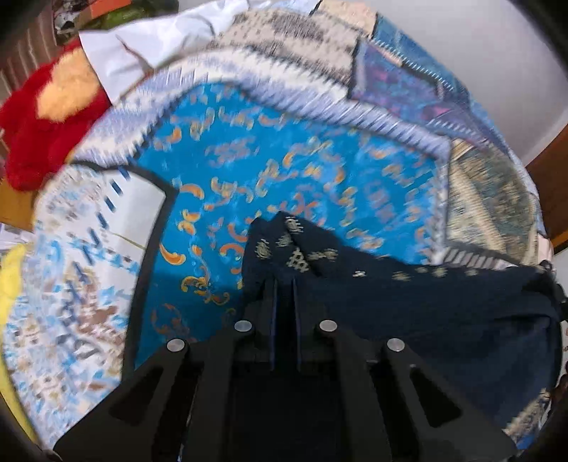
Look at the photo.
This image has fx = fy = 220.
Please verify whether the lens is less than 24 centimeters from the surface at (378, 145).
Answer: Yes.
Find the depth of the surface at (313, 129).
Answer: ~17.9 centimeters.
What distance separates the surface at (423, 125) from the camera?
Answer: ~19.1 centimeters.
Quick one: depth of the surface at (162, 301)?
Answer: ~9.5 centimeters.
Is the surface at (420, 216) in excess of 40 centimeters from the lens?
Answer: No.
